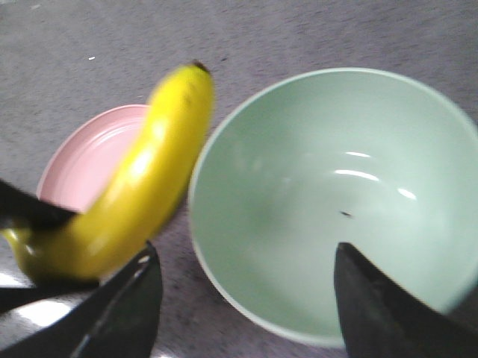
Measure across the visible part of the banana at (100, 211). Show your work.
Physical size ≈ 14.6 cm
Edge pixels: (30, 278), (212, 107)
Size in the image = √((212 - 30)² + (278 - 107)²) = 250 px
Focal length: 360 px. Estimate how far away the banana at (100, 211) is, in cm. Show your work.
Depth = focal length · physical size / size in the image = 360 · 14.6 / 250 = 21.0 cm
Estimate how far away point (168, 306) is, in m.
0.341
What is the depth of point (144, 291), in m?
0.094
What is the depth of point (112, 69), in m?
0.584
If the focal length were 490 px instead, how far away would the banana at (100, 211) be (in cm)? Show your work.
Depth = focal length · physical size / size in the image = 490 · 14.6 / 250 = 28.6 cm
